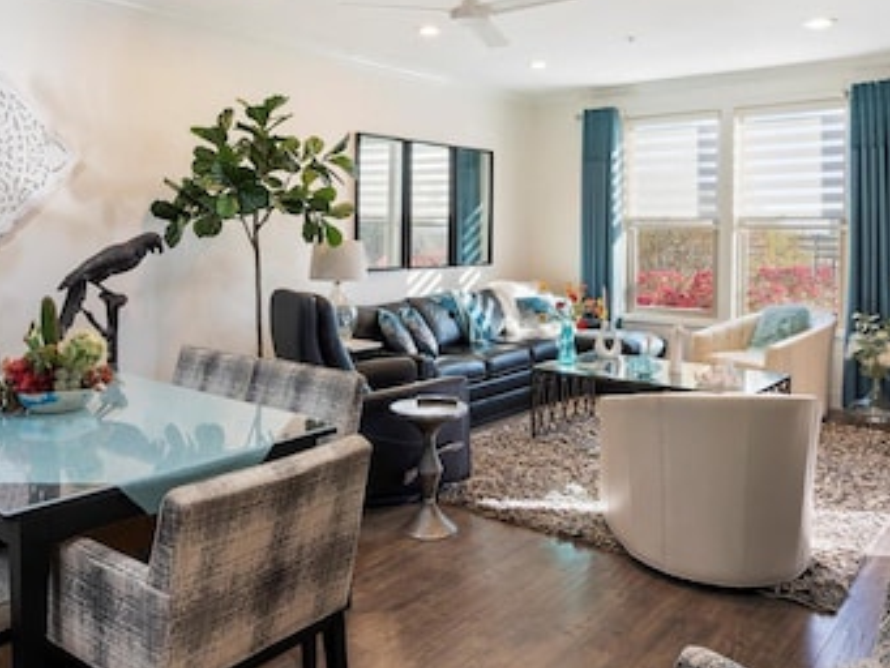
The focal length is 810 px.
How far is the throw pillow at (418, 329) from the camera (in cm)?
576.8
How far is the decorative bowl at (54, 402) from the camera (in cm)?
258.0
